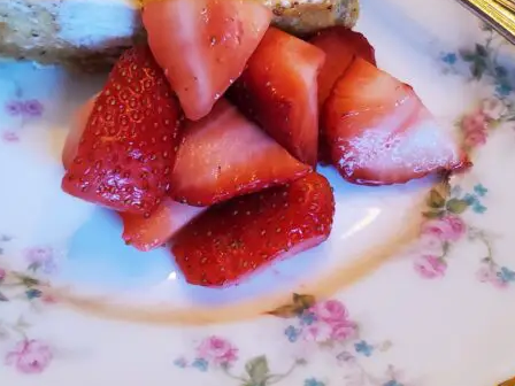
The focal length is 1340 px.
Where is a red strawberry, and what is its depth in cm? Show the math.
Position in the image: (128, 139)
Edge pixels: (110, 207), (146, 47)
Size in pixels = √((146 - 110)² + (207 - 47)²) = 164 px
Real size ≈ 3.6 cm
Depth = focal length · real size / size in pixels = 1340 · 3.6 / 164 = 29.4 cm
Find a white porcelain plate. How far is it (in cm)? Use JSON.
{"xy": [47, 275], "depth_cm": 29.0}
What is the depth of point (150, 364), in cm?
27.4
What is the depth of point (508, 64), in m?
0.323
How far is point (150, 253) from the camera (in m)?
0.294
